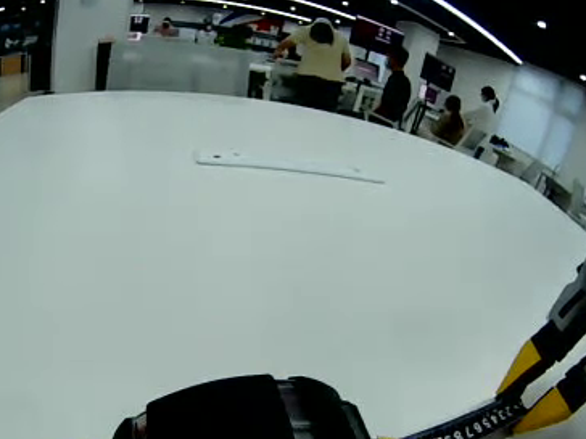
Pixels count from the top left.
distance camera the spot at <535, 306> 12.4 inches
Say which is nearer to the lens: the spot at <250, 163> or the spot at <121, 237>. The spot at <121, 237>
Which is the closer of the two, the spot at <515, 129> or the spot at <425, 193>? The spot at <425, 193>
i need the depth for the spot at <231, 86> 41.0 inches
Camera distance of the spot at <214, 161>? 16.8 inches
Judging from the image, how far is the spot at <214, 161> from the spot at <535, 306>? 17.0 inches
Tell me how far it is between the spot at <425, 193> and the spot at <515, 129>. 250.3 inches
